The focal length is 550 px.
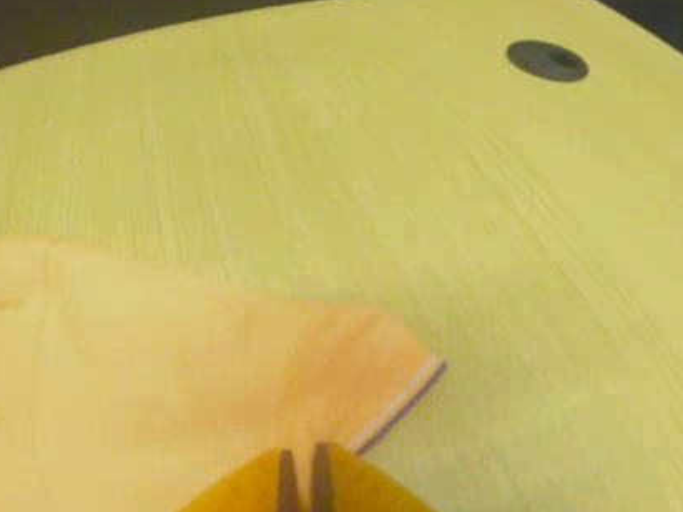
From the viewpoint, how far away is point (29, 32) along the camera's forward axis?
0.285 meters

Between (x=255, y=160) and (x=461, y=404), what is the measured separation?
14.1cm

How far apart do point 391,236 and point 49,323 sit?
0.430ft

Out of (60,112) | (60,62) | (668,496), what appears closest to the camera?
(668,496)

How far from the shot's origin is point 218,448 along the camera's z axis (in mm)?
144

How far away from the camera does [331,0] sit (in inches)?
13.42

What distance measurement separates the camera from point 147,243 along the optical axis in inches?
7.53

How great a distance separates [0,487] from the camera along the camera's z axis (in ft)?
0.423

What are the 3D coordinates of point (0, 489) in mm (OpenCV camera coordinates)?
(-107, 87, 129)

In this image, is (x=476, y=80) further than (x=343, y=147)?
Yes

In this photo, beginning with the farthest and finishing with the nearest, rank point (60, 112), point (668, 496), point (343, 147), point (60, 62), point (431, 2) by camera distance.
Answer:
point (431, 2), point (60, 62), point (60, 112), point (343, 147), point (668, 496)

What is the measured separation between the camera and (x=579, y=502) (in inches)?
5.06

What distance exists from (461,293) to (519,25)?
0.820 ft

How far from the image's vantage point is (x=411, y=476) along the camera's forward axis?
13.7cm

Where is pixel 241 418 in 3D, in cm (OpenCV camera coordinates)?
(-2.9, 5.5, 15.1)

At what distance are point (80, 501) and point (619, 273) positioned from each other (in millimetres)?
204

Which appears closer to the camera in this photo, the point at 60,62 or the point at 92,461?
the point at 92,461

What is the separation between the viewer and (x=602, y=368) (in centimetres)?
15.8

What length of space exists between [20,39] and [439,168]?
0.296 meters

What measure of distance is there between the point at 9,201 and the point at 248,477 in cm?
17.8

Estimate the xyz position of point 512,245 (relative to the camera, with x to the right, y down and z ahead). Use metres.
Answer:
(0.064, -0.004, 0.192)

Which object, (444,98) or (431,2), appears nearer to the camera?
(444,98)

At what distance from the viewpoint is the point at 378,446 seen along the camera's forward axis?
0.470 feet
